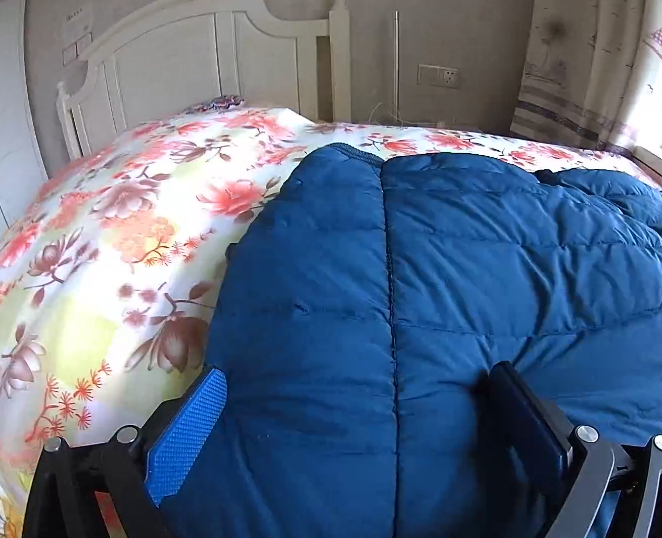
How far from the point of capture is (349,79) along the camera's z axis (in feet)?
3.390

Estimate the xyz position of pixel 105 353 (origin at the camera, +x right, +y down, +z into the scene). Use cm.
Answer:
(-15.0, 5.3, 16.1)

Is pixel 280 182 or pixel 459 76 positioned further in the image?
pixel 459 76

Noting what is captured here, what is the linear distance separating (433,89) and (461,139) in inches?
31.94

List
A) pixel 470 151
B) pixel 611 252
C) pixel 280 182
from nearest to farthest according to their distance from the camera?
pixel 611 252, pixel 280 182, pixel 470 151

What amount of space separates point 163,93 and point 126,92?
232 mm

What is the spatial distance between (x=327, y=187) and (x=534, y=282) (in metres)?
0.129

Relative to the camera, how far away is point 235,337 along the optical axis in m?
0.121

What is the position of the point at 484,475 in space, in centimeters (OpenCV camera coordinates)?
(4.9, 6.7, 7.6)

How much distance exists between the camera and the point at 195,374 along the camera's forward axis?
0.158m

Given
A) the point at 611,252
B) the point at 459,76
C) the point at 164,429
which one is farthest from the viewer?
the point at 459,76

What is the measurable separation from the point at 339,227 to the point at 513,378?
0.349ft

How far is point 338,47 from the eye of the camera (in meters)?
0.948

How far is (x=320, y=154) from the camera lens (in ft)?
0.762

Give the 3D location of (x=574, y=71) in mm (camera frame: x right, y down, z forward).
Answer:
(752, -653, 610)

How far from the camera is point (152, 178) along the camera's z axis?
0.286 meters

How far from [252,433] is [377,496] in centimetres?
4.8

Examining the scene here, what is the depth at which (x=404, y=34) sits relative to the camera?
3.031ft

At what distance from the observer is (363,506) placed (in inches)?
2.96

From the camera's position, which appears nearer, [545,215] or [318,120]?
[545,215]

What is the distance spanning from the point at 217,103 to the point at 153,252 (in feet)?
2.929

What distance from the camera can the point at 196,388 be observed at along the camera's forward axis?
3.65 inches

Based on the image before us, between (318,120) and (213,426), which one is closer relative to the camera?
(213,426)
